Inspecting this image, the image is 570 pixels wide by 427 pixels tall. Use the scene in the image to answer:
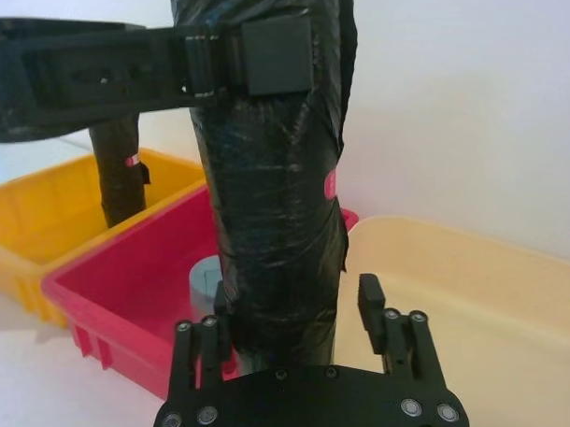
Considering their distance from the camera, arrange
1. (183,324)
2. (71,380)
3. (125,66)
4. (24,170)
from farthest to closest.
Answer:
(24,170)
(71,380)
(183,324)
(125,66)

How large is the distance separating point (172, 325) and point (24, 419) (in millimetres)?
117

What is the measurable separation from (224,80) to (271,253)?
0.183 feet

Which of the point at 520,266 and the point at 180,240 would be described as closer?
the point at 520,266

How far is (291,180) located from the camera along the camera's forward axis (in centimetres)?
11.0

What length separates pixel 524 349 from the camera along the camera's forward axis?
0.330m

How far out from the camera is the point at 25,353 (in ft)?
0.964

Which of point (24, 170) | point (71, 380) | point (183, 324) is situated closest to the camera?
point (183, 324)

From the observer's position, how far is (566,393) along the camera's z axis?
0.975ft

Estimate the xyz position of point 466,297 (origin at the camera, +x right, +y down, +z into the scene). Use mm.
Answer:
(185, 86, 371)

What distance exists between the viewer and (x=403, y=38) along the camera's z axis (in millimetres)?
363

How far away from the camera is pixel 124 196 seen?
0.414m

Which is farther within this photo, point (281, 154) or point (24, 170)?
point (24, 170)

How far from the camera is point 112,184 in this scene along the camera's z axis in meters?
0.404

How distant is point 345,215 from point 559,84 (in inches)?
8.78

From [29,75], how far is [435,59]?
1.182 feet

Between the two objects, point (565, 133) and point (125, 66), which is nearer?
point (125, 66)

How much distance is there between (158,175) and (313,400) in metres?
0.439

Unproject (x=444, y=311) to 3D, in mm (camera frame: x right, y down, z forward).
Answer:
(159, 98, 365)

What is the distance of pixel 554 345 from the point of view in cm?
33.6

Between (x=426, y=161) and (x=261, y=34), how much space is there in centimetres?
34.2

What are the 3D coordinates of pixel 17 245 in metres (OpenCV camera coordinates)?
(-0.297, 0.035, 0.403)

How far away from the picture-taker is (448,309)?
36.7 cm
